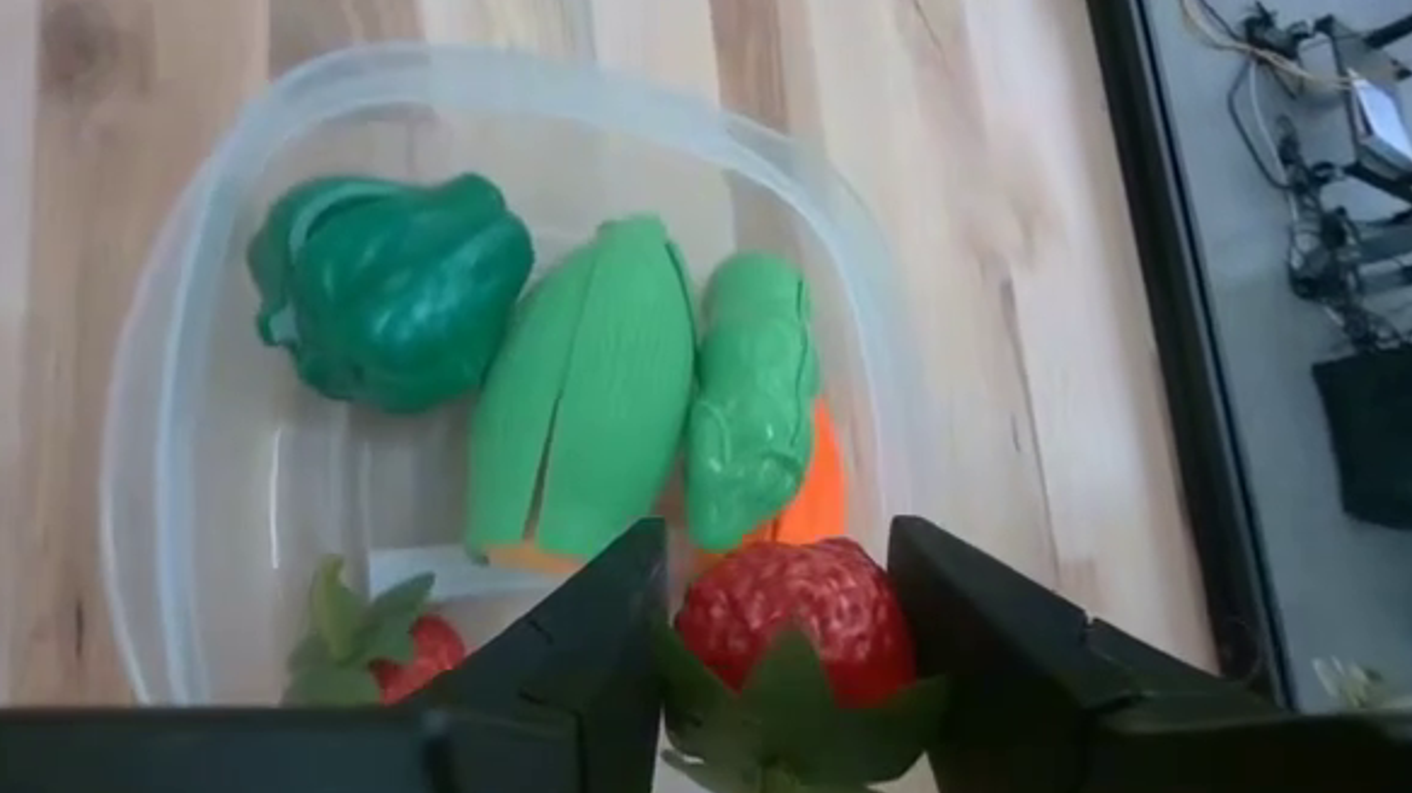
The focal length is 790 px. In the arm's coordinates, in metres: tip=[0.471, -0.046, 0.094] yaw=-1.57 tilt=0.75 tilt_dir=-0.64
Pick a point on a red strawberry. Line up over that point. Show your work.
Red strawberry: at (794, 615)
Going straight down, the gripper lands at: (783, 547)
Error right in the image ≈ -0.011 m
Error up in the image ≈ -0.009 m
Image right, in the arm's axes = (cos(yaw), sin(yaw)) = (cos(-1.57), sin(-1.57)) = (0.001, -1.000)
Image up, in the arm's axes = (-sin(yaw), cos(yaw)) = (1.000, 0.001)
Move = error right · image right + error up · image up = -0.011 · (0.001, -1.000) + (-0.009) · (1.000, 0.001) = (-0.009, 0.011) m
Goal = tip + move = (0.471, -0.046) + (-0.009, 0.011) = (0.462, -0.035) m
Distance to move = √((-0.009)² + 0.011²) = 0.014 m
Lined up already (within 0.02 m)? 0.014 < 0.02, so yes
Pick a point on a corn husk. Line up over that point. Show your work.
Corn husk: at (583, 388)
Going straight down, the gripper lands at: (783, 547)
Error right in the image ≈ -0.009 m
Error up in the image ≈ 0.034 m
Image right, in the arm's axes = (cos(yaw), sin(yaw)) = (cos(-1.57), sin(-1.57)) = (0.001, -1.000)
Image up, in the arm's axes = (-sin(yaw), cos(yaw)) = (1.000, 0.001)
Move = error right · image right + error up · image up = -0.009 · (0.001, -1.000) + 0.034 · (1.000, 0.001) = (0.034, 0.009) m
Goal = tip + move = (0.471, -0.046) + (0.034, 0.009) = (0.505, -0.037) m
Distance to move = √(0.034² + 0.009²) = 0.035 m
Lined up already (within 0.02 m)? 0.035 ≥ 0.02, so no
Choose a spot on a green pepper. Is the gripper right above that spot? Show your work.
Green pepper: at (390, 281)
Going straight down, the gripper lands at: (783, 547)
Error right in the image ≈ -0.047 m
Error up in the image ≈ 0.050 m
Image right, in the arm's axes = (cos(yaw), sin(yaw)) = (cos(-1.57), sin(-1.57)) = (0.001, -1.000)
Image up, in the arm's axes = (-sin(yaw), cos(yaw)) = (1.000, 0.001)
Move = error right · image right + error up · image up = -0.047 · (0.001, -1.000) + 0.050 · (1.000, 0.001) = (0.050, 0.047) m
Goal = tip + move = (0.471, -0.046) + (0.050, 0.047) = (0.521, 0.001) m
Distance to move = √(0.050² + 0.047²) = 0.069 m
Lined up (within 0.02 m)? 0.069 ≥ 0.02, so no
